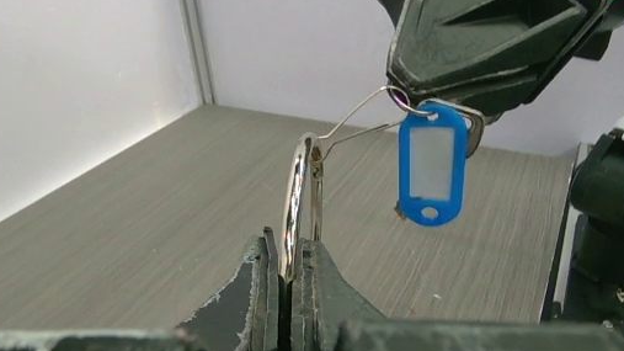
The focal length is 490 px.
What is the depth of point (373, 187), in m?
0.689
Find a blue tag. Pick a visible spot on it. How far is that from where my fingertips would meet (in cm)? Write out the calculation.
Where the fingertips would meet: pixel (288, 251), depth ≈ 14.9 cm
Blue tag: pixel (433, 141), depth ≈ 15.5 cm
Ahead = object depth - fingertip depth = 15.5 - 14.9 = 0.6 cm
Right of the fingertips ≈ 4.7 cm
Down from the fingertips ≈ -3.5 cm
Straight-line distance = √(ahead² + right² + down²) = √(0.6² + 4.7² + (-3.5)²) = 5.9 cm
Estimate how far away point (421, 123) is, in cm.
15.5
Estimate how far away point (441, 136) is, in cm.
15.4
